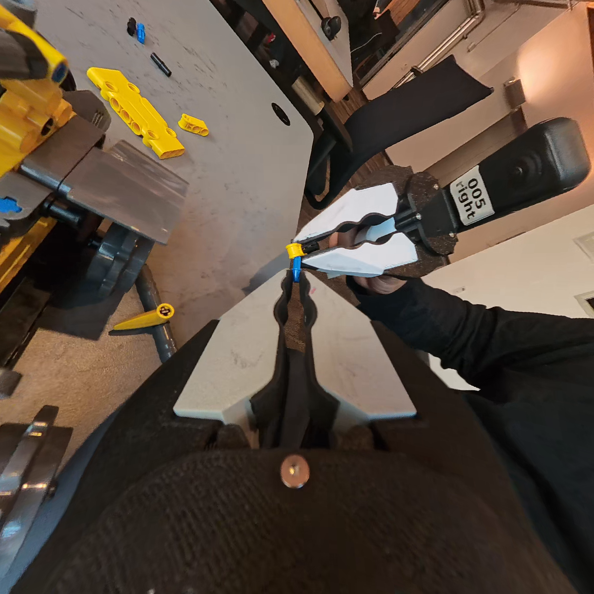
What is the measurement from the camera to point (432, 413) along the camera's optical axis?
0.211 feet

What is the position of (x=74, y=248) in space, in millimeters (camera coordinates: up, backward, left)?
(18, -91, 81)

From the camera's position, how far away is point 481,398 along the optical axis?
0.304 metres

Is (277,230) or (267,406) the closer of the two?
(267,406)

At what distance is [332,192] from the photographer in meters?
1.009

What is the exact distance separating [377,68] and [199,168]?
21.401 feet

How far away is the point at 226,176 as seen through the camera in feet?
0.690

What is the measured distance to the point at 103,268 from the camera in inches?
3.65

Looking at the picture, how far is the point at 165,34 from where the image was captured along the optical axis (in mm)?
226

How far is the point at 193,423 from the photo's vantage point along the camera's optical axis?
0.204ft

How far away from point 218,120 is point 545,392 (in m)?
0.447

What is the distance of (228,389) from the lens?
70 millimetres

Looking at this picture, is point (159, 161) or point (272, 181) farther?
point (272, 181)

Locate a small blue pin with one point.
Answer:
(296, 268)

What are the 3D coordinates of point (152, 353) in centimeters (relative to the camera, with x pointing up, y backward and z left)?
(-2.7, -11.8, 6.8)

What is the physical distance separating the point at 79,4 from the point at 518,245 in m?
3.315

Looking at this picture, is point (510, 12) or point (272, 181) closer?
point (272, 181)

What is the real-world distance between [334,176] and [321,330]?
105.3 centimetres
